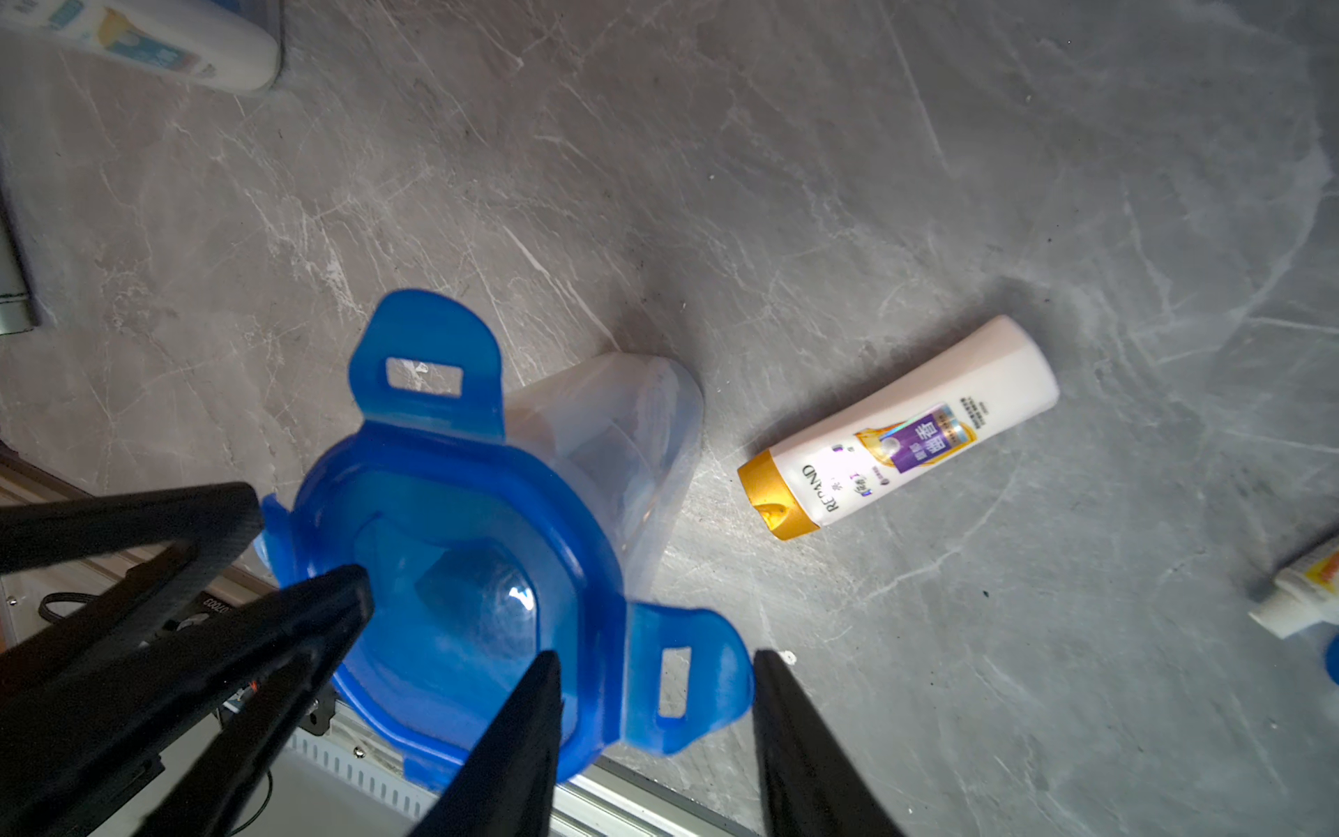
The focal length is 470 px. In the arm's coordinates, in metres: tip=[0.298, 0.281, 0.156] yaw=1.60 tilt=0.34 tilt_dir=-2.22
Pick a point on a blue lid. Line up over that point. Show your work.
Blue lid: pixel (481, 547)
Where the gripper would land: (657, 675)
Offset right in the picture ≈ -0.036 m
Offset up in the picture ≈ 0.023 m
Picture right, in the arm's axes = (cos(yaw), sin(yaw)) = (cos(1.60), sin(1.60)) = (-0.029, 1.000)
Picture up, in the arm's axes = (-sin(yaw), cos(yaw)) = (-1.000, -0.029)
Move = offset right × picture right + offset up × picture up = -0.036 × (-0.029, 1.000) + 0.023 × (-1.000, -0.029) = (-0.022, -0.037) m
Goal = tip + move = (0.298, 0.281) + (-0.022, -0.037) = (0.276, 0.244) m
Length of the move = √((-0.022)² + (-0.037)²) = 0.043 m
Lined up already (within 0.02 m)? 0.043 ≥ 0.02, so no
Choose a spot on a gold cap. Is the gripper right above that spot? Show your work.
Gold cap: pixel (774, 501)
Where the gripper would land: (657, 675)
Offset right in the picture ≈ 0.020 m
Offset up in the picture ≈ -0.016 m, ignoring height (the point only appears above the landing spot because of the viewpoint)
Picture right, in the arm's axes = (cos(yaw), sin(yaw)) = (cos(1.60), sin(1.60)) = (-0.029, 1.000)
Picture up, in the arm's axes = (-sin(yaw), cos(yaw)) = (-1.000, -0.029)
Move = offset right × picture right + offset up × picture up = 0.020 × (-0.029, 1.000) + (-0.016) × (-1.000, -0.029) = (0.015, 0.020) m
Goal = tip + move = (0.298, 0.281) + (0.015, 0.020) = (0.313, 0.301) m
Length of the move = √(0.015² + 0.020²) = 0.025 m
Lined up (within 0.02 m)? 0.025 ≥ 0.02, so no
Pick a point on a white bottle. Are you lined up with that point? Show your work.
White bottle: pixel (987, 385)
Where the gripper would land: (657, 675)
Offset right in the picture ≈ 0.091 m
Offset up in the picture ≈ 0.038 m
Picture right, in the arm's axes = (cos(yaw), sin(yaw)) = (cos(1.60), sin(1.60)) = (-0.029, 1.000)
Picture up, in the arm's axes = (-sin(yaw), cos(yaw)) = (-1.000, -0.029)
Move = offset right × picture right + offset up × picture up = 0.091 × (-0.029, 1.000) + 0.038 × (-1.000, -0.029) = (-0.041, 0.090) m
Goal = tip + move = (0.298, 0.281) + (-0.041, 0.090) = (0.257, 0.371) m
Length of the move = √((-0.041)² + 0.090²) = 0.099 m
Lined up (within 0.02 m)? 0.099 ≥ 0.02, so no
